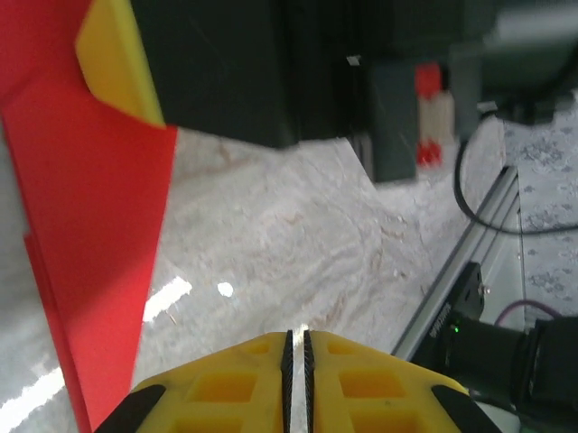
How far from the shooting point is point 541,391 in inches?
9.91

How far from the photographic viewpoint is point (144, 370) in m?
0.13

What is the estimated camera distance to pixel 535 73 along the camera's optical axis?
0.290ft

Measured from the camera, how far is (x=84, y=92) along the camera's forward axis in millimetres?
112

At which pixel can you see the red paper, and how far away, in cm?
(90, 225), 11.6 cm

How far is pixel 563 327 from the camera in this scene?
267 millimetres

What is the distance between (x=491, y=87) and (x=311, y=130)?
48mm

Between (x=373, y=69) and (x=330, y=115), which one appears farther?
(x=330, y=115)

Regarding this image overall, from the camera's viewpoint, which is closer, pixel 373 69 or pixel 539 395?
pixel 373 69

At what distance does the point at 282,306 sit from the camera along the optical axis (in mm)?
183

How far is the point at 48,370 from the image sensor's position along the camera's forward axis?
0.11 metres

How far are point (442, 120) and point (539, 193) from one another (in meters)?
0.55

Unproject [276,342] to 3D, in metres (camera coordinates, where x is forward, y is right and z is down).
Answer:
(0.080, -0.004, 0.028)

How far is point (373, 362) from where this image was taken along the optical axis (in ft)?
0.23

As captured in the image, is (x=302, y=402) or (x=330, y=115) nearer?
(x=330, y=115)

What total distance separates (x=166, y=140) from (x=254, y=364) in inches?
3.71

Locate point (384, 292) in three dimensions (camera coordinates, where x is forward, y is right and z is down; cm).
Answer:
(25.8, 6.6, 5.5)

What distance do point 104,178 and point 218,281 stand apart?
0.06m

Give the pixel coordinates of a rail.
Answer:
(452, 270)
